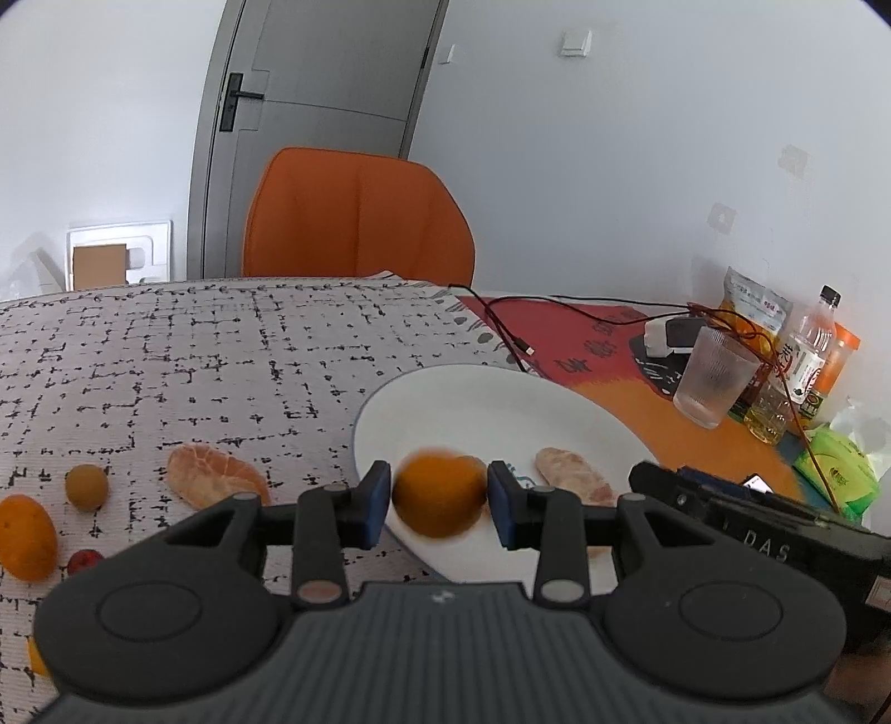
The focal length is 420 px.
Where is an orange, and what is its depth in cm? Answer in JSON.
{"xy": [440, 486], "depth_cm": 13.1}
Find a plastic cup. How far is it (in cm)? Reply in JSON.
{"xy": [722, 365], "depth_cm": 38.7}
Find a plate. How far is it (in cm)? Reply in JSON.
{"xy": [490, 413], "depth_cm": 30.2}
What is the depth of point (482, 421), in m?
0.296
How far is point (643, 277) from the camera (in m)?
0.802
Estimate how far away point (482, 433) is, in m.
0.291
